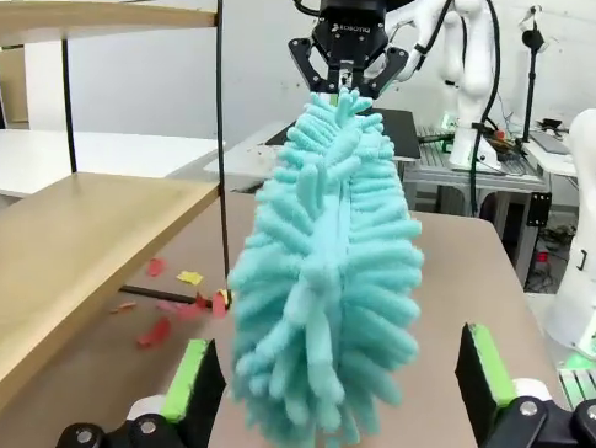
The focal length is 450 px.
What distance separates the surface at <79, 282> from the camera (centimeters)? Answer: 28.0
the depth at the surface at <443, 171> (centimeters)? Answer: 165.3
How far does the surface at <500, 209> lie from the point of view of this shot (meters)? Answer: 1.867
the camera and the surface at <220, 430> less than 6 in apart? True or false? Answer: false
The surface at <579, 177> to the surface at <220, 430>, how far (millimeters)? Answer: 643
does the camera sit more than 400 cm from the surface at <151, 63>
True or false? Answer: false
